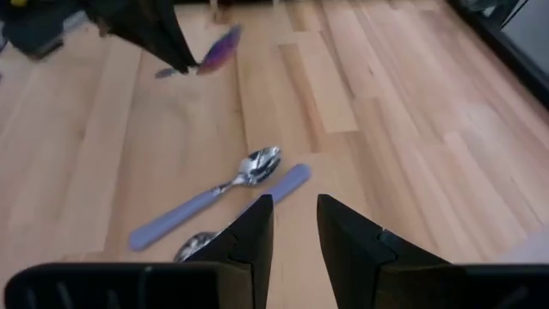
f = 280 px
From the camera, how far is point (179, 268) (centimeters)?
3.4
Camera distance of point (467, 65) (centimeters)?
41.2
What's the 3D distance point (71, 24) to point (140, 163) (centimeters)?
14.4
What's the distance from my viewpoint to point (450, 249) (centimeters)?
26.0
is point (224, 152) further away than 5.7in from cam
yes
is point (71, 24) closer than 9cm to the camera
no
